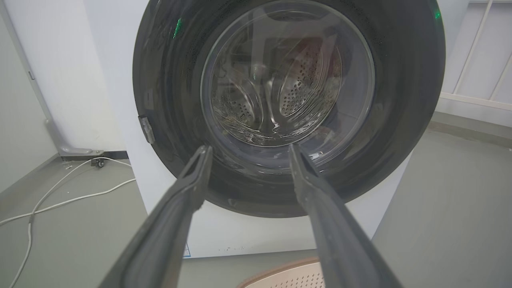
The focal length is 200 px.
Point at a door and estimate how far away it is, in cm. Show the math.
Position in the image: (400, 99)
Endpoints: (137, 109), (434, 109)
Size in the image = 434 - 137 = 297 px
Real size ~ 49.2 cm
Depth = focal length * real size / size in the image = 200 * 49.2 / 297 = 33.1 cm
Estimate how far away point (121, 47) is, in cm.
29.6
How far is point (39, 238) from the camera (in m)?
0.628
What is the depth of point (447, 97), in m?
1.348
